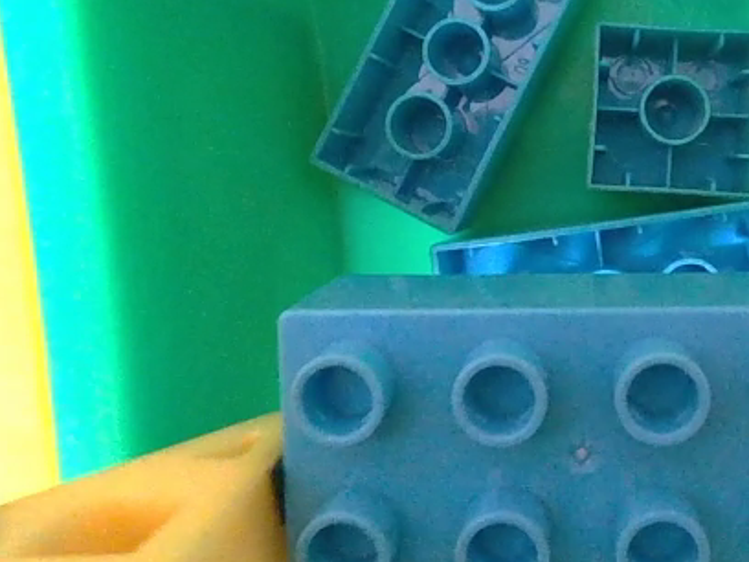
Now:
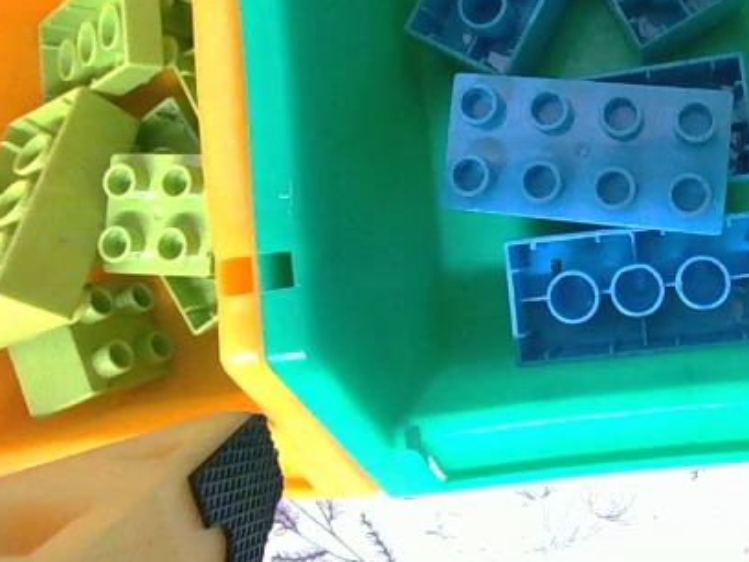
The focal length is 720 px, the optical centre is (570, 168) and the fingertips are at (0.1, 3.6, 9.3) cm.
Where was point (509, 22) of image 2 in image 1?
[455, 142]
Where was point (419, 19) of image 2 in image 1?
[330, 144]
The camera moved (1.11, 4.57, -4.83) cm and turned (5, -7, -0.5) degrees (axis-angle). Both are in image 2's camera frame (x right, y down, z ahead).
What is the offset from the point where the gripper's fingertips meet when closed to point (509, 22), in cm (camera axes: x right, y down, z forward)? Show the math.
Same point in image 1: (455, 142)
Lens distortion: small
Without the rotation = (455, 142) rotated by (-5, 7, 0.5) degrees = (544, 204)
Disparity in y = 204 − 22 = 182 px
Pixels from centre = 204 − 168 = 36 px
Depth = (focal length × move down − pixels from centre × move ahead) / disparity = (720 × 4.57 − 36 × (-4.83)) / 182 = (3290.4 − (-173.88)) / 182 = 3464.28 / 182 = 19.0 cm
Right of the camera = (x − centre x) × depth / focal length = (509 − 570) × 19.0 / 720 = -1.6 cm
Down from the camera = (y − centre y) × depth / focal length = (22 − 168) × 19.0 / 720 = -3.9 cm
Offset = (right, down, depth) − fingertips = (-1.6, -3.9, 19.0) − (0.1, 3.6, 9.3) = (-1.7, -7.5, 9.7) cm
Between the fingers? no
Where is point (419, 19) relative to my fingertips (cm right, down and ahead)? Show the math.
Same point in image 1: (330, 144)
Lens distortion: small
Without the rotation = (330, 144) rotated by (-5, 7, 0.5) degrees = (424, 205)
Disparity in y = 205 − 19 = 186 px
Pixels from centre = 205 − 168 = 37 px
Depth = (focal length × move down − pixels from centre × move ahead) / disparity = (720 × 4.57 − 37 × (-4.83)) / 186 = (3290.4 − (-178.71)) / 186 = 3469.11 / 186 = 18.7 cm
Right of the camera = (x − centre x) × depth / focal length = (419 − 570) × 18.7 / 720 = -3.9 cm
Down from the camera = (y − centre y) × depth / focal length = (19 − 168) × 18.7 / 720 = -3.9 cm
Offset = (right, down, depth) − fingertips = (-3.9, -3.9, 18.7) − (0.1, 3.6, 9.3) = (-4.0, -7.5, 9.4) cm
Between the fingers? no
